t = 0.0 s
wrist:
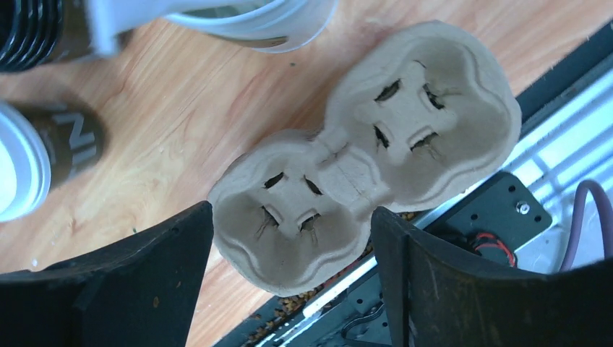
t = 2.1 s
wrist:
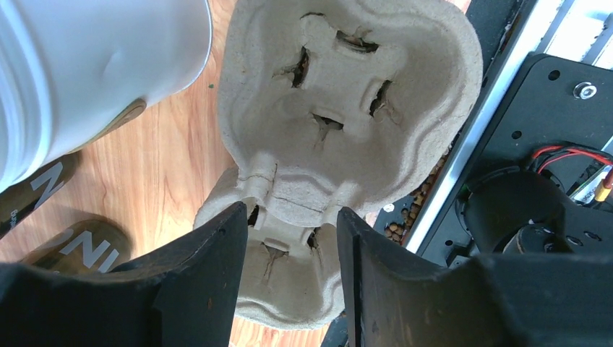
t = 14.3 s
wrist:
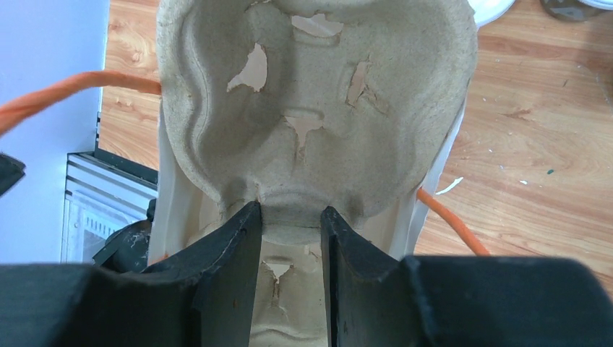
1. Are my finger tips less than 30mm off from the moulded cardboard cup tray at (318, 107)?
no
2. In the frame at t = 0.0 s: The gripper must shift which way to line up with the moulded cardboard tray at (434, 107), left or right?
right
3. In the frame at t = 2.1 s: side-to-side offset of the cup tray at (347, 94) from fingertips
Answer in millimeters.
right: 30mm
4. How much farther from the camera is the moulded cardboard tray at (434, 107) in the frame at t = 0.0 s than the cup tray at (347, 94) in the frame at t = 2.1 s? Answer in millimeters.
49mm
